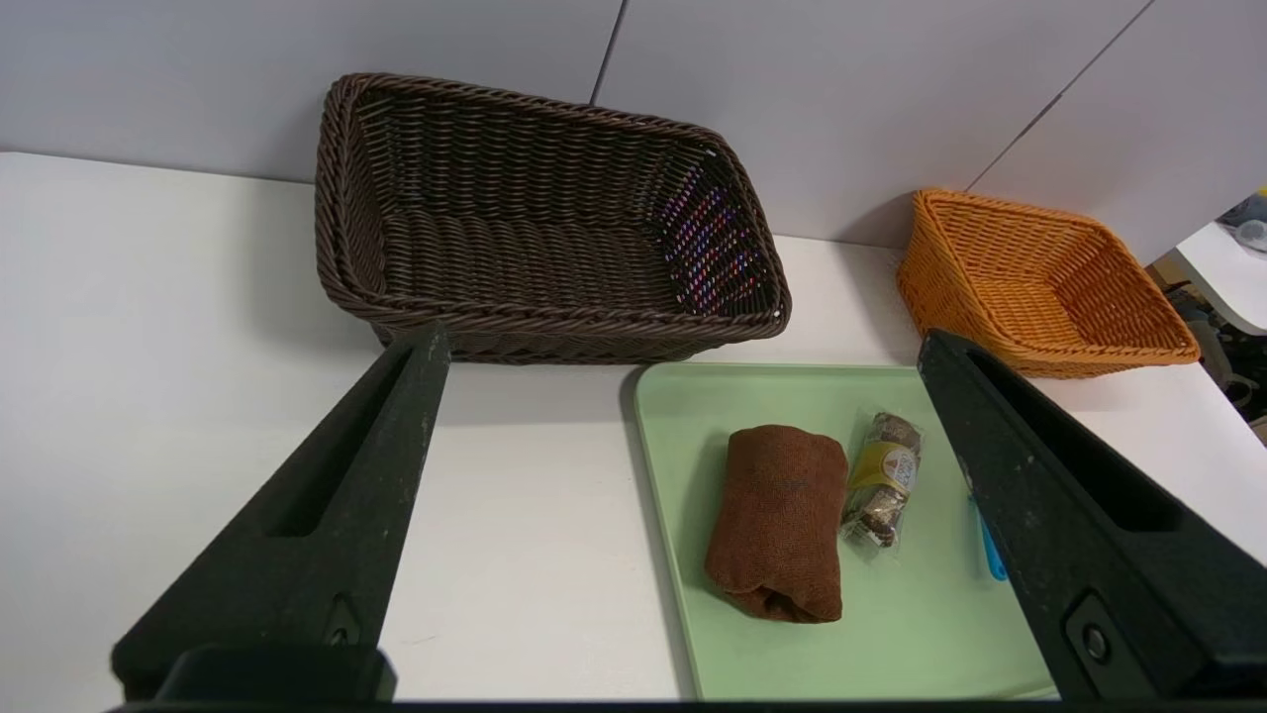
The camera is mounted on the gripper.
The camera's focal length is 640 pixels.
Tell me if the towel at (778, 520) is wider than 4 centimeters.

yes

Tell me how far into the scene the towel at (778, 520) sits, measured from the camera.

38.3 centimeters

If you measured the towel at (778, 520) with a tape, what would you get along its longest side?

11.1 centimeters

